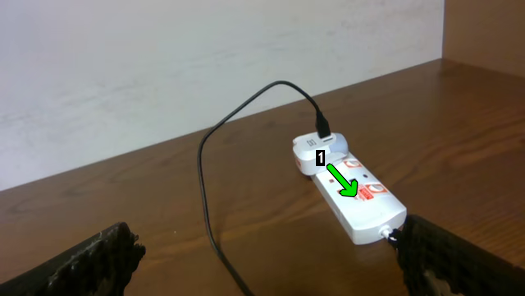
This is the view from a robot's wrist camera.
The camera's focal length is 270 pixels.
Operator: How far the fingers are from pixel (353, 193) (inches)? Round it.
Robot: I estimate 9 in.
